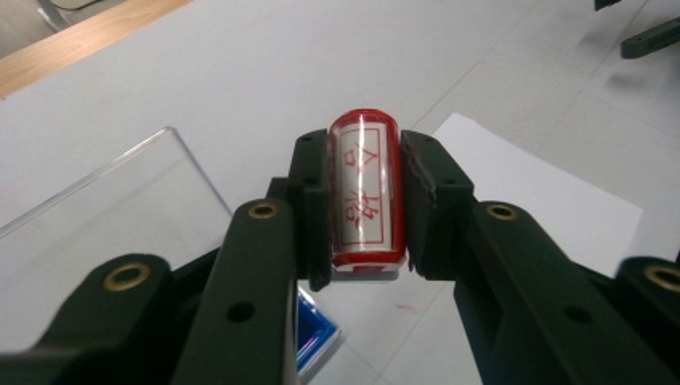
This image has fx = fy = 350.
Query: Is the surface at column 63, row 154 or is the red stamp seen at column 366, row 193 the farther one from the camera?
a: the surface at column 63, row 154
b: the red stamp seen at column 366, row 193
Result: a
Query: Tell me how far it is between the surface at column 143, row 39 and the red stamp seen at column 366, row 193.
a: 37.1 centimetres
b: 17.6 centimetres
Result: a
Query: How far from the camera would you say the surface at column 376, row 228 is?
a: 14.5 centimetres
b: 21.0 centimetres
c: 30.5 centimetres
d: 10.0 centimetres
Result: d
